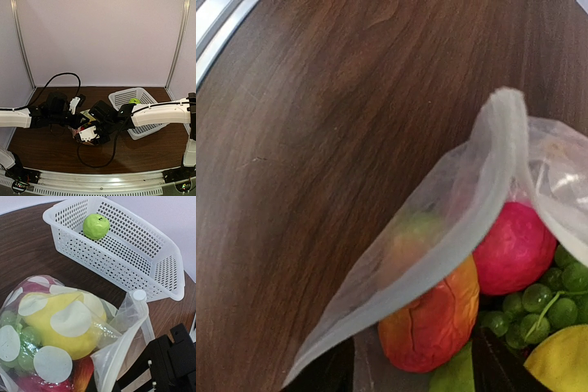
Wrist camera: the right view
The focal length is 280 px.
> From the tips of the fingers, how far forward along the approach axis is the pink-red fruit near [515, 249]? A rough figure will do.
approx. 6 centimetres
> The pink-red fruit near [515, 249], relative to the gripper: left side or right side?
right
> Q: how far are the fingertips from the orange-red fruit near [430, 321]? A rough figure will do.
approx. 4 centimetres
